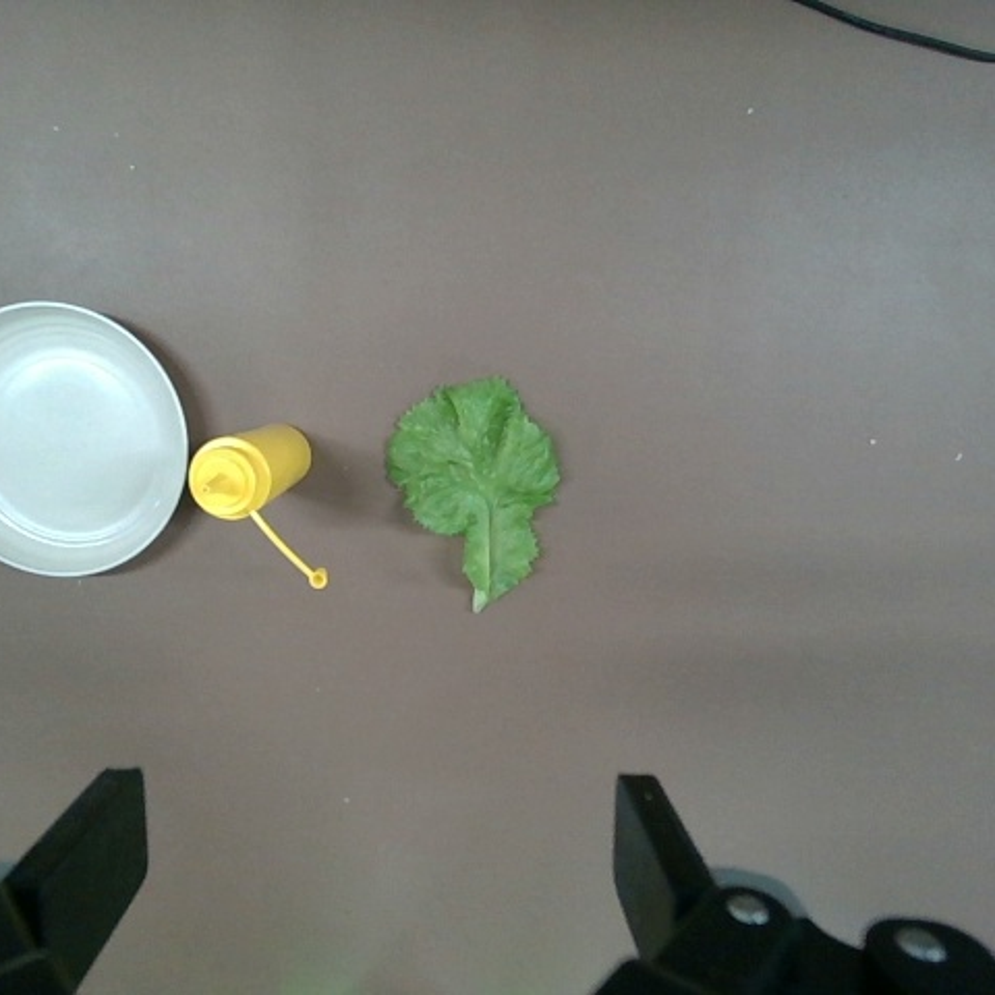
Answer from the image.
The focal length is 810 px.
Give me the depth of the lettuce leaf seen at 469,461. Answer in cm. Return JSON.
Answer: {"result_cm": 57.7}
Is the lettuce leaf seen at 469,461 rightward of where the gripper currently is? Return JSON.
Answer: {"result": true}
